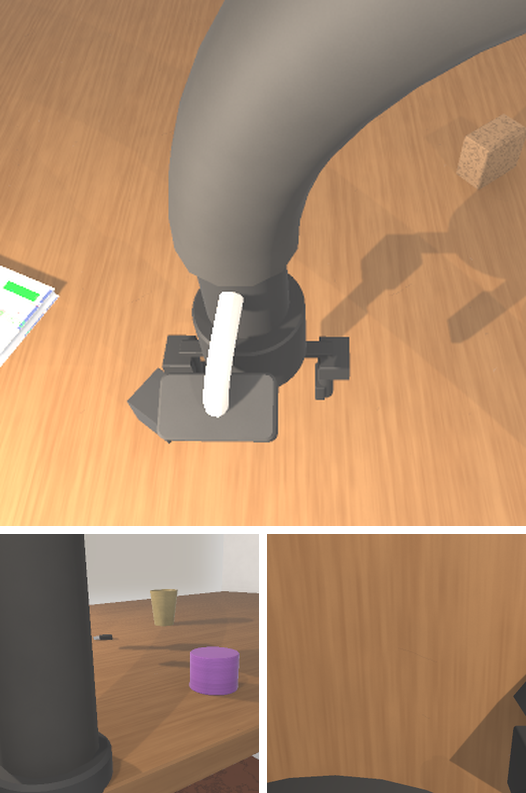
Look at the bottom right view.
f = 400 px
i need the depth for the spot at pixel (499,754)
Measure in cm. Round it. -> 25 centimeters
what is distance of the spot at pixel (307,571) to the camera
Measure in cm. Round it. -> 21 centimeters
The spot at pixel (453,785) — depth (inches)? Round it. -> 10 inches
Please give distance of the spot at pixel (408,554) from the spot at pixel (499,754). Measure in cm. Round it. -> 13 centimeters
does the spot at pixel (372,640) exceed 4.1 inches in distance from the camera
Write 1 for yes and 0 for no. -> 1
